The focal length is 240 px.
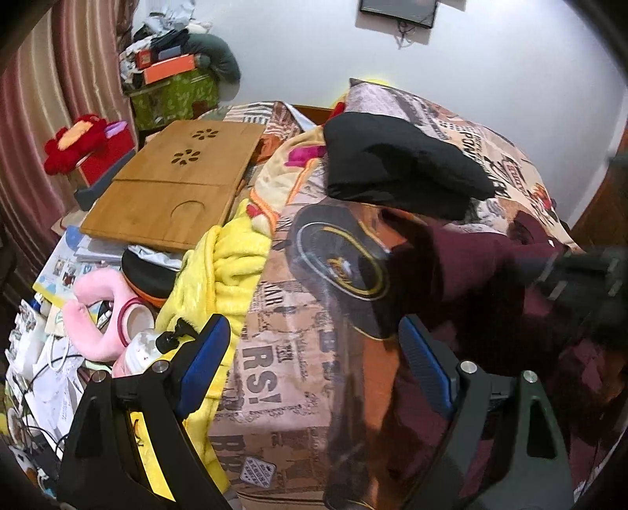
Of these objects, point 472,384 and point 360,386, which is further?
point 360,386

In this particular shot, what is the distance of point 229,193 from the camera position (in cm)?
43.2

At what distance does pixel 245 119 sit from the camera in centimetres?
77.1

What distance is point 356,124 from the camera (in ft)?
1.08

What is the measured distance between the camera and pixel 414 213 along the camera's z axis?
0.32 metres

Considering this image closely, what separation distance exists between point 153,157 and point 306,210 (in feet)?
1.59

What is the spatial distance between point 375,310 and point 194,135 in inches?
25.61

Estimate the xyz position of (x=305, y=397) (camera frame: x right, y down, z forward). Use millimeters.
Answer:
(-7, 120, 173)

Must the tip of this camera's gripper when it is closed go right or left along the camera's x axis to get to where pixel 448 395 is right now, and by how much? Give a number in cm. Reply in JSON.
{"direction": "right", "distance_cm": 4.3}

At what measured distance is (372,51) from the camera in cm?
96.3

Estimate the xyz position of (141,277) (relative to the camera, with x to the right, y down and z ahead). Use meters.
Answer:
(-0.283, 0.041, 0.319)

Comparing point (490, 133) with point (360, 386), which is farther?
point (490, 133)

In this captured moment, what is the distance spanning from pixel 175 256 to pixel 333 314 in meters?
0.29

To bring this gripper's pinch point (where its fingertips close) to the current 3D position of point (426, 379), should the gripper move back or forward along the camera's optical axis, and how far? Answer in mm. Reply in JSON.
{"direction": "back", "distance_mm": 56}

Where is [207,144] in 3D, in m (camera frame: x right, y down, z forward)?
(-0.276, -0.283, 0.538)

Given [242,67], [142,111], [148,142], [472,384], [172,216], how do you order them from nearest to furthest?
[472,384] < [172,216] < [148,142] < [142,111] < [242,67]

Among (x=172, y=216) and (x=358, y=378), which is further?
(x=172, y=216)

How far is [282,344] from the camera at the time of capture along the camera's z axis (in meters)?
0.20

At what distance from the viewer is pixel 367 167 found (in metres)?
0.28

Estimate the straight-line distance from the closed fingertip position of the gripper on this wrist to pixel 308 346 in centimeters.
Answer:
7.4

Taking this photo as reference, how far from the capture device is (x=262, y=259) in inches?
9.16

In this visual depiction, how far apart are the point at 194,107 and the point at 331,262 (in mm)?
1044

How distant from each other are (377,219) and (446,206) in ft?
0.41

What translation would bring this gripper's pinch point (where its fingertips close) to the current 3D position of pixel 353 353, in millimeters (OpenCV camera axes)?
(33, 51, 59)

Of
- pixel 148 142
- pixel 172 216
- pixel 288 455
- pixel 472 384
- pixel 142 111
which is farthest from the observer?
pixel 142 111

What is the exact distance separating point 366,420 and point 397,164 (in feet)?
0.92

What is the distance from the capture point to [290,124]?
0.80 m
